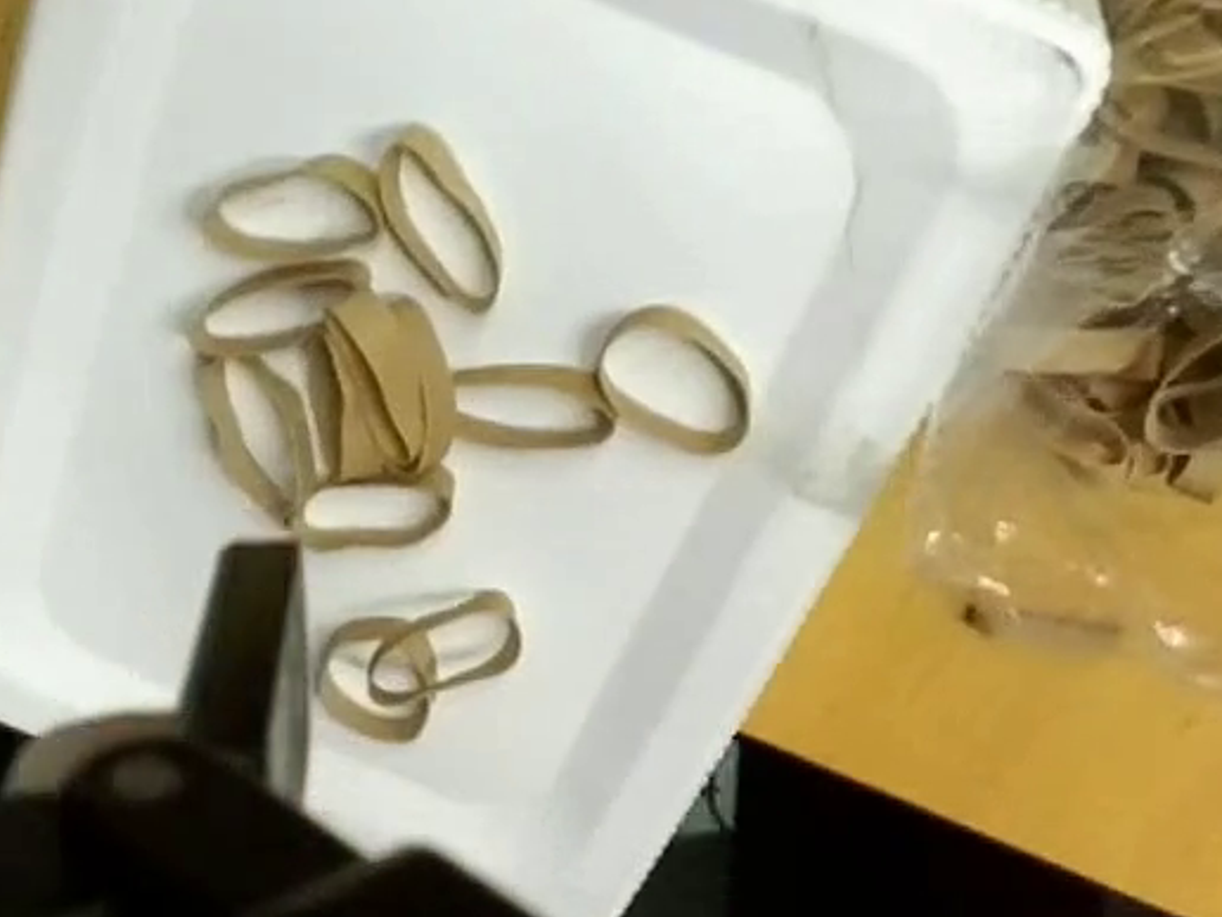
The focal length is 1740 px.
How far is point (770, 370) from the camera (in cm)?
48.1
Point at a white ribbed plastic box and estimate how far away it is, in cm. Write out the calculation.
Position in the image: (593, 41)
Edge pixels: (14, 84), (911, 431)
Size in pixels = √((911 − 14)² + (431 − 84)²) = 962 px
True size ≈ 26.4 cm
Depth = focal length × true size / size in pixels = 1740 × 26.4 / 962 = 47.8 cm
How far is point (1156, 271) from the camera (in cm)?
45.0
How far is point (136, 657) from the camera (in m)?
0.573
